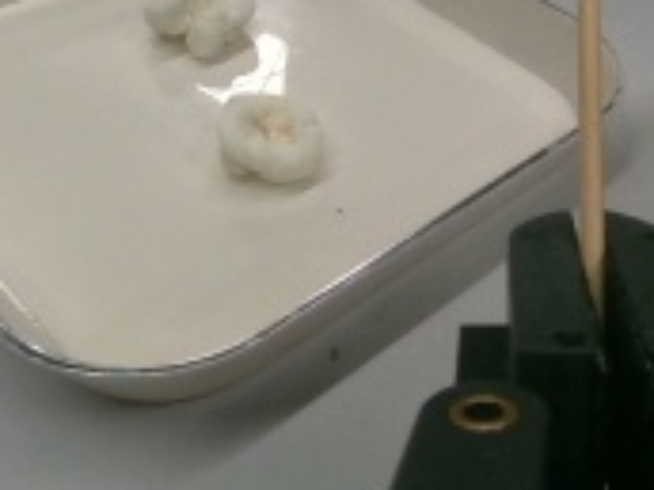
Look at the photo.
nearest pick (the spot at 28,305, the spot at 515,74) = The spot at 28,305
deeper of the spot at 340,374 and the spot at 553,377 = The spot at 340,374
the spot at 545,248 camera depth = 0.09 m
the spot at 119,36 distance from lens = 0.23 m
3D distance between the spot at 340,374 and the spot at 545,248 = 0.07 m
